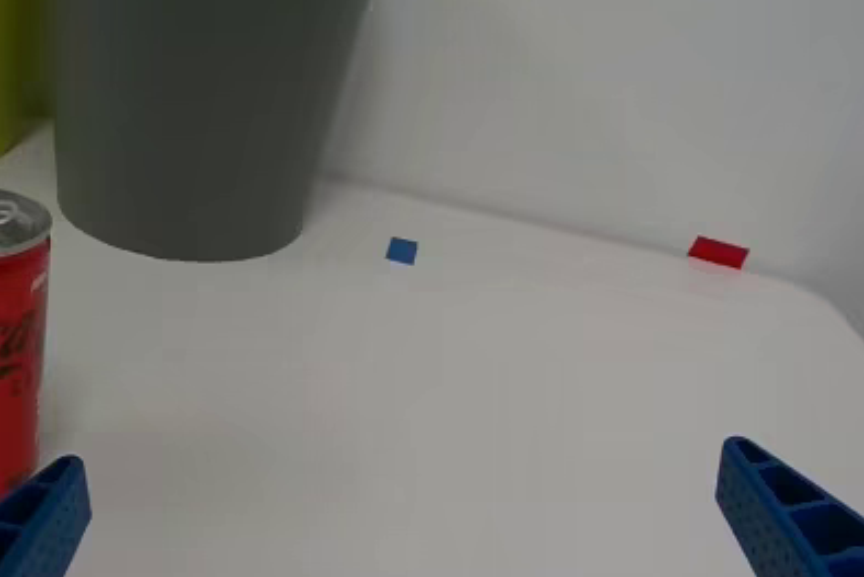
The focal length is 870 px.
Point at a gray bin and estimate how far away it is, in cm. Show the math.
Position in the image: (200, 42)
Edge pixels: (50, 20), (342, 83)
Apparent span = sqrt((342 - 50)^2 + (83 - 20)^2) = 299 px
Physical span ≈ 16.5 cm
Distance from the camera = focal length * physical span / apparent span = 870 * 16.5 / 299 = 48.0 cm
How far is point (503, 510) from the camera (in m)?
0.358
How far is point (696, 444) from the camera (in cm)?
43.7
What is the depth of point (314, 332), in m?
0.459
